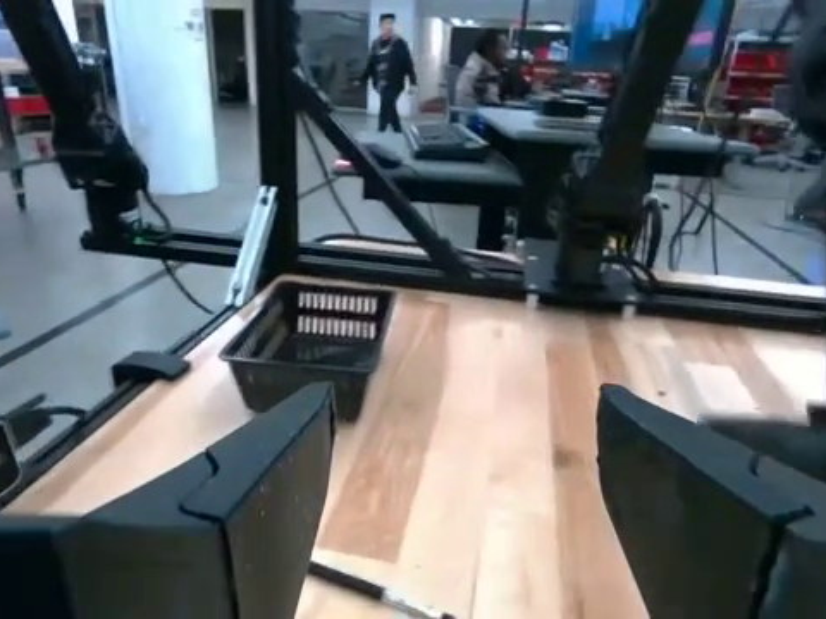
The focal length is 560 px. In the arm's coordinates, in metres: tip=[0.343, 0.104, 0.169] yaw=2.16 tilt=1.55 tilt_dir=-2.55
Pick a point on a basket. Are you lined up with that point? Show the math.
Basket: at (310, 343)
Where the gripper would land if lowered vertically: below the picture
Error right in the picture ≈ -0.097 m
Error up in the picture ≈ 0.384 m
Picture right, in the arm's axes = (cos(yaw), sin(yaw)) = (cos(2.16), sin(2.16)) = (-0.556, 0.831)
Picture up, in the arm's axes = (-sin(yaw), cos(yaw)) = (-0.831, -0.556)
Move = error right · picture right + error up · picture up = -0.097 · (-0.556, 0.831) + 0.384 · (-0.831, -0.556) = (-0.265, -0.294) m
New position = tip + move = (0.343, 0.104) + (-0.265, -0.294) = (0.078, -0.190) m
Distance to move = √((-0.265)² + (-0.294)²) = 0.396 m
Lined up (within 0.02 m)? 0.396 ≥ 0.02, so no
